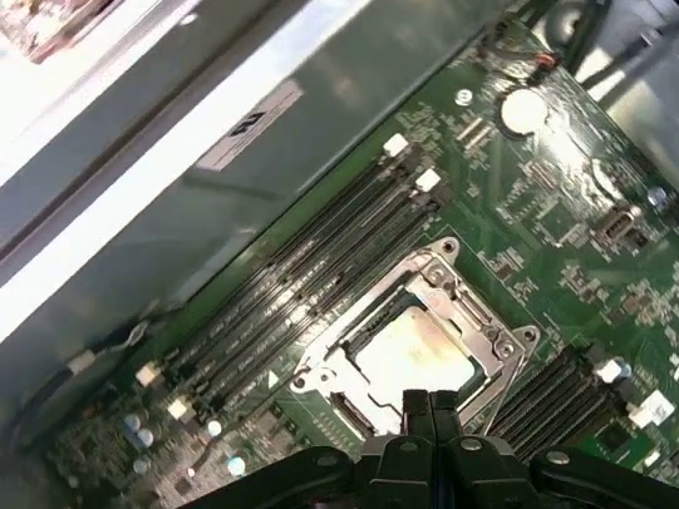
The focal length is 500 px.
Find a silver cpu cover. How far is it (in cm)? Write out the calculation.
Location: (419, 331)
Opposite edges: (346, 422), (481, 300)
Apparent size = √((481 - 346)² + (422 - 300)²) = 182 px
True size ≈ 8.3 cm
Depth = focal length × true size / apparent size = 500 × 8.3 / 182 = 22.8 cm
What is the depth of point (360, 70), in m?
0.149
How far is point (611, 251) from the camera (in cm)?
23.1
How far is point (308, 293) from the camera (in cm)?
22.9
